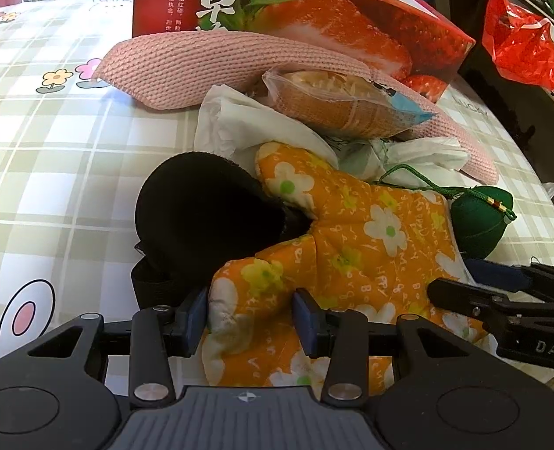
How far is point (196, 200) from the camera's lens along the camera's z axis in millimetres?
156

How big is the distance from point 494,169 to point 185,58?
0.318 metres

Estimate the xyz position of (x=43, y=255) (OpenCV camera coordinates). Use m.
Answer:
(-0.128, 0.018, 0.147)

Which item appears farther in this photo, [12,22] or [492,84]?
[492,84]

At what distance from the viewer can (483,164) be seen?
28.9 cm

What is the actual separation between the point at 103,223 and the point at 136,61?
108 mm

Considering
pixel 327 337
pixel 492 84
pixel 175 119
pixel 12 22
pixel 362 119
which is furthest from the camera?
pixel 492 84

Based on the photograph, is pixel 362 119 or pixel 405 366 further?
pixel 362 119

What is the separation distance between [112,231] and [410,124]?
0.195m

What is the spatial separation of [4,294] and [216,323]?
0.391 ft

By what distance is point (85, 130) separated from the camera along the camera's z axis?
0.666 feet

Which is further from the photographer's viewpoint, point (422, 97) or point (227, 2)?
point (422, 97)

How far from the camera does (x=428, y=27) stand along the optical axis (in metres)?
0.223

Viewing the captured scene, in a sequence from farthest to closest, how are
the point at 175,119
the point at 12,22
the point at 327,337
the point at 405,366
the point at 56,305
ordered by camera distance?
the point at 12,22 > the point at 175,119 > the point at 56,305 > the point at 327,337 > the point at 405,366

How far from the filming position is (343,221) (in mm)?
177

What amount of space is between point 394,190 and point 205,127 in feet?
0.428

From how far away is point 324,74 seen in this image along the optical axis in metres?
0.177

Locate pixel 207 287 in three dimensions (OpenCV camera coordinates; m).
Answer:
(-0.030, 0.028, 0.141)

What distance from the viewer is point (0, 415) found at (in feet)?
0.125

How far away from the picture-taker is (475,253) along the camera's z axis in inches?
9.15

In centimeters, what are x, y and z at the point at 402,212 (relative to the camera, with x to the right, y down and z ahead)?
(8.4, -0.8, 20.8)

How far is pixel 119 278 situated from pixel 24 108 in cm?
17.9

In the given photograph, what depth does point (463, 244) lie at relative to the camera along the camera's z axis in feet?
0.766
